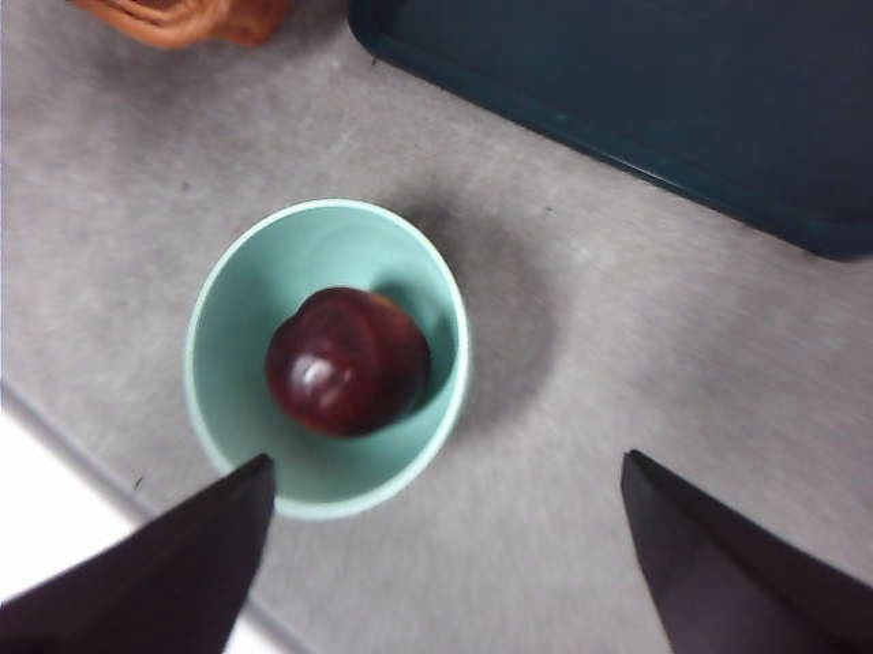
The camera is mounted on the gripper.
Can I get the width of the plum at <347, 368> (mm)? 59 mm.
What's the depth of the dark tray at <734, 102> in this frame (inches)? 9.7 in.
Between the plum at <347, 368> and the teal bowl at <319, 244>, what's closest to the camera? The plum.
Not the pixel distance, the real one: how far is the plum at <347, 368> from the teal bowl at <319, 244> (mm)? 68 mm.
